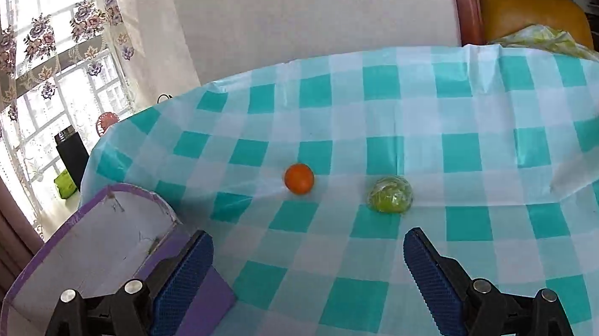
With the small round orange fruit seen at x=299, y=179 as the goal, is the required motion of the teal checked cloth seen at x=521, y=152 to the left or to the right in the image?
(a) right
(b) left
Answer: (b) left
Please say whether the small round orange fruit seen at x=299, y=179 is narrow enough for gripper fingers that open to 2 cm.
(a) No
(b) Yes
Answer: (a) No
